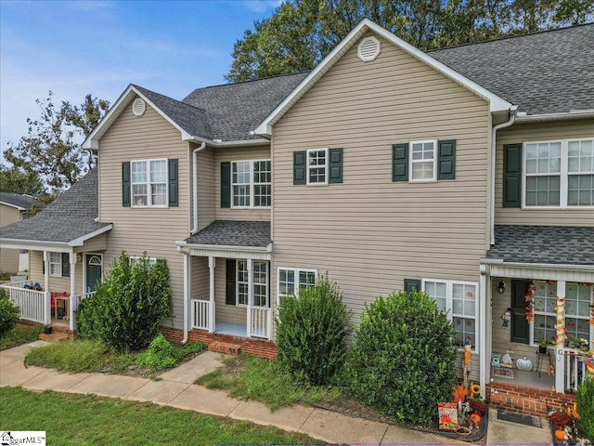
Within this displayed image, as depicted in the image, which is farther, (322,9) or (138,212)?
(322,9)

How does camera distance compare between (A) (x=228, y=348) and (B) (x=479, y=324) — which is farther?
(A) (x=228, y=348)

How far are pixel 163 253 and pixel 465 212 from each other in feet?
30.5

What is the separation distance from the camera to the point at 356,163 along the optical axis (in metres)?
9.23

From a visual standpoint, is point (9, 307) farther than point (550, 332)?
Yes

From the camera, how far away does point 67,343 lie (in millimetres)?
10820

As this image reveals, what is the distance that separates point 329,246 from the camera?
9.53m

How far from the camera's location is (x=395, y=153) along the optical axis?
876 cm

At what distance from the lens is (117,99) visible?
11984mm

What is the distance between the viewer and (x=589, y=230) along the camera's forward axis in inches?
314

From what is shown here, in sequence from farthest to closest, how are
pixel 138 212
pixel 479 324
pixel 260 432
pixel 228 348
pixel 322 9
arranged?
pixel 322 9 > pixel 138 212 > pixel 228 348 > pixel 479 324 > pixel 260 432

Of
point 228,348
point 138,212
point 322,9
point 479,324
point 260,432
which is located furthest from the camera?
point 322,9

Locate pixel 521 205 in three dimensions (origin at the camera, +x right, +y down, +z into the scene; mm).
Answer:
(5422, -415, 8672)

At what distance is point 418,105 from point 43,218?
1488cm

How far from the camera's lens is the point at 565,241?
7.72 metres

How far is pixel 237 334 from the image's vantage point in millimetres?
11055

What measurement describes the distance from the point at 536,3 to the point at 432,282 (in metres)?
21.0

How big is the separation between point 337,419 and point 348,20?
989 inches

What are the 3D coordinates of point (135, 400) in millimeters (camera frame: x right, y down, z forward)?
(-3500, 3841, 7746)

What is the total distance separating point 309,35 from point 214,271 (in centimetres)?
1985

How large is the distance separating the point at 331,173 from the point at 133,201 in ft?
24.1

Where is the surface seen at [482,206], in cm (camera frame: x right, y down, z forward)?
(407, -36, 788)

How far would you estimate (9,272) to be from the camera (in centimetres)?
2648
